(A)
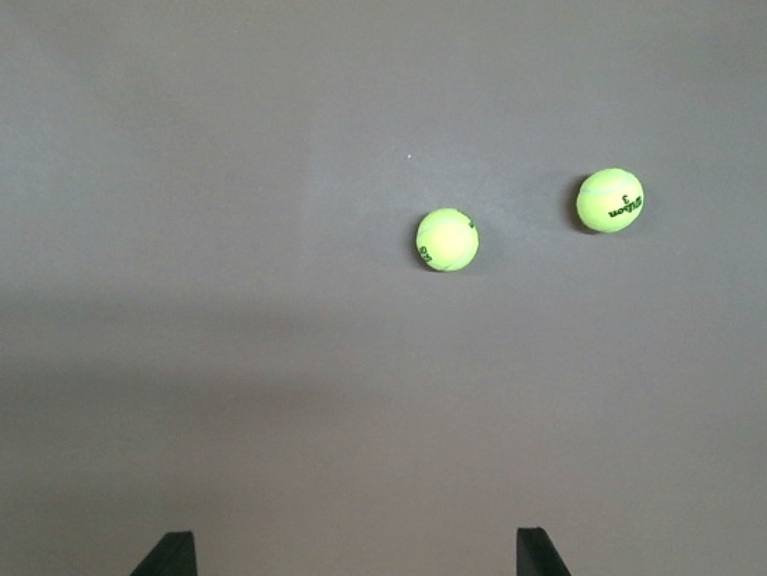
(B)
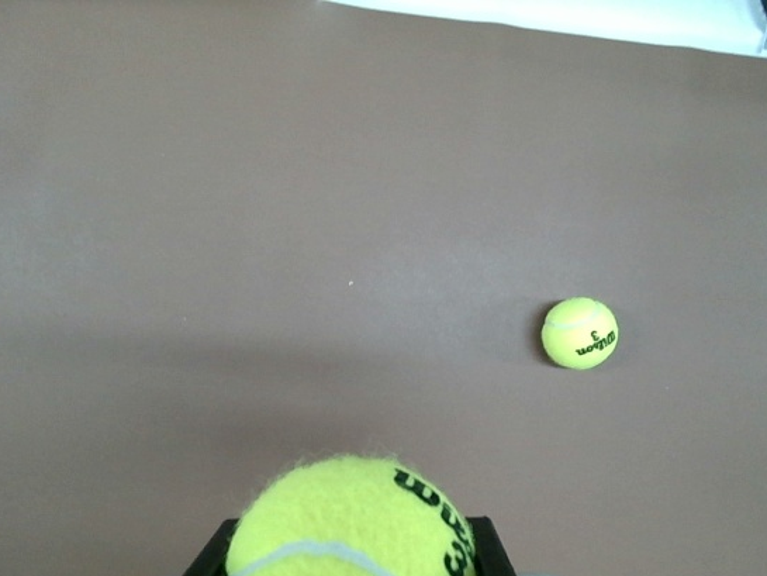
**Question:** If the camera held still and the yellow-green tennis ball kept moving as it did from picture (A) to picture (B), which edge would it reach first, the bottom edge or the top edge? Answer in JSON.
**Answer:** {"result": "the bottom edge"}

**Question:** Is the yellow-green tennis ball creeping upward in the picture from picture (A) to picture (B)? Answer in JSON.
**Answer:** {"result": "no"}

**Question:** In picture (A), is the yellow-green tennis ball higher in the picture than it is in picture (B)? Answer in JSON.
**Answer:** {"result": "yes"}

